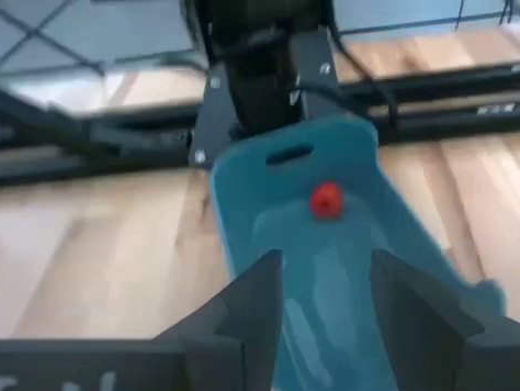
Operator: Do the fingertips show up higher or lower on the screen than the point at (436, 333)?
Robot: The fingertips are higher in the camera image.
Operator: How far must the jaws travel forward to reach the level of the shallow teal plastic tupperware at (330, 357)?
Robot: 1.9 in or so.
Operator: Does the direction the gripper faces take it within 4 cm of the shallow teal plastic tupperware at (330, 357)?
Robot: nope
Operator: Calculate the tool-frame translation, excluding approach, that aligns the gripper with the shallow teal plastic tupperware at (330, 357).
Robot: Shift 0.3 in right and 3.4 in down.
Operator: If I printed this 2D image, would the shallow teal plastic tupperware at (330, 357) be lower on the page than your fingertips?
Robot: Yep.
